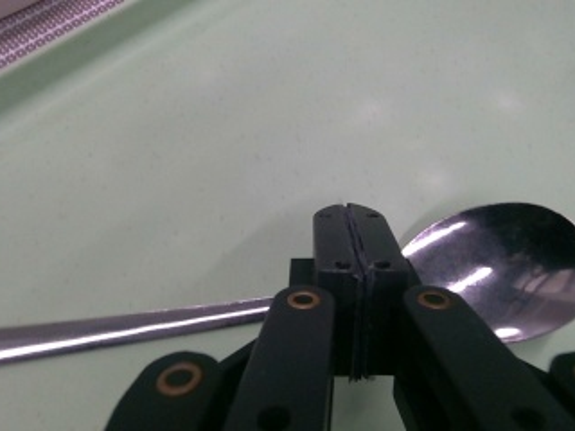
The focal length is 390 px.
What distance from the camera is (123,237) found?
11.8 cm

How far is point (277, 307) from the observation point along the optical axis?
6.8cm

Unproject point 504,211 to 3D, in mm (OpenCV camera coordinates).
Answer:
(52, -1, 90)

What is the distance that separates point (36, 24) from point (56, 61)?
35 mm

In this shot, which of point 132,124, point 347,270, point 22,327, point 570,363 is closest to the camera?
point 570,363

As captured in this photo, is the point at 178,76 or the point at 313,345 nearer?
the point at 313,345

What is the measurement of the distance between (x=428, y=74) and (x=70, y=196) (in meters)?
0.13

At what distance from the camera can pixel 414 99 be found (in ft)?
0.46

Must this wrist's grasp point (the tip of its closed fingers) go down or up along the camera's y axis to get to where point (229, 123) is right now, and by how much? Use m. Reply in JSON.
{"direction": "up", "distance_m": 0.039}

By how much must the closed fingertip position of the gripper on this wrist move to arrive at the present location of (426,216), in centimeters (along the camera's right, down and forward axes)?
(2.9, -0.7, 0.8)

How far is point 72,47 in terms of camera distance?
0.14 metres

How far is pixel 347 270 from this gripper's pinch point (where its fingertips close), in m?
0.04

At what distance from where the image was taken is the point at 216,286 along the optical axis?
0.11 m

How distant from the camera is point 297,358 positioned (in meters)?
0.06

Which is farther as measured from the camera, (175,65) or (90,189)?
(175,65)

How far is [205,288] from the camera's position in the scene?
0.366 ft

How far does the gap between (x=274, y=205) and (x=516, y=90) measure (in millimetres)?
102

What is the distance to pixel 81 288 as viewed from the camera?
11.1cm

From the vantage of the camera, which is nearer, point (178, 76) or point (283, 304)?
point (283, 304)

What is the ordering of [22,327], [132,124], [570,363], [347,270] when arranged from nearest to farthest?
[570,363]
[347,270]
[22,327]
[132,124]

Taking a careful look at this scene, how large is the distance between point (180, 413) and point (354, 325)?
0.04 m

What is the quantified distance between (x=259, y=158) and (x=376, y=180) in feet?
0.13

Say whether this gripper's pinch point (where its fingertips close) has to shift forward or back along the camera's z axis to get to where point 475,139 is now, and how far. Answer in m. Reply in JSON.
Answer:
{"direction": "forward", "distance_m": 0.020}

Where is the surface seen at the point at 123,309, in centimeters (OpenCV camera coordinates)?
(-4.5, 2.6, 10.9)

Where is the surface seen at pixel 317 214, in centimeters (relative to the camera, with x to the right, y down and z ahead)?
(0.9, 0.0, 11.6)

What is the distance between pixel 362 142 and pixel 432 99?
1.32 inches

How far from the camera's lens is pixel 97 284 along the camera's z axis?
4.40 inches
